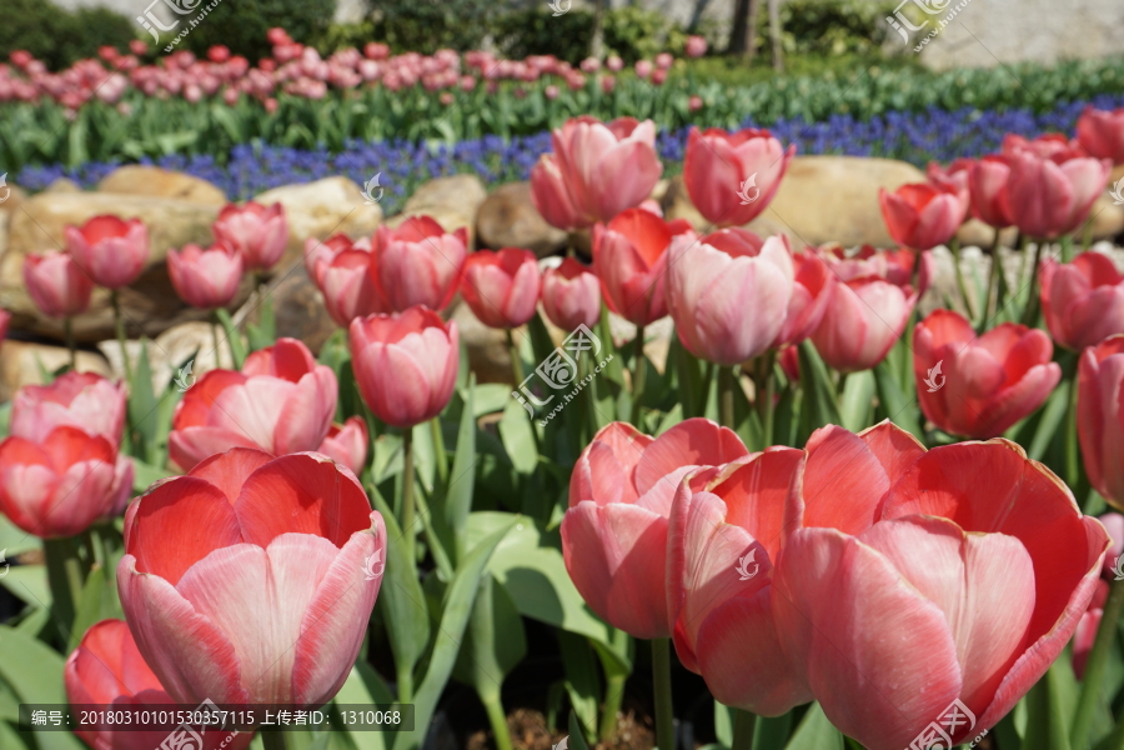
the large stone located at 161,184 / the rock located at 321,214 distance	0.57 meters
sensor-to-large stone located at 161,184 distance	3.06 meters
